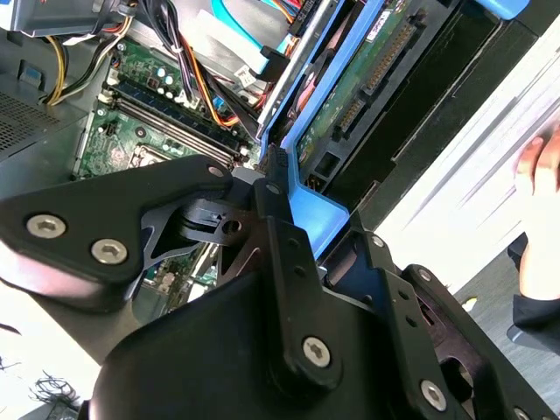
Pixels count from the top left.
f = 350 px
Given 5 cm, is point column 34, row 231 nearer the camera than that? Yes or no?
No
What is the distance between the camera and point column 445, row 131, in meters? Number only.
0.201
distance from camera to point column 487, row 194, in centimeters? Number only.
41.6
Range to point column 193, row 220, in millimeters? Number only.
107
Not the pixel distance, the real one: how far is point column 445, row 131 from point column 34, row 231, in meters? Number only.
0.205
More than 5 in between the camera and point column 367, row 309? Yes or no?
No
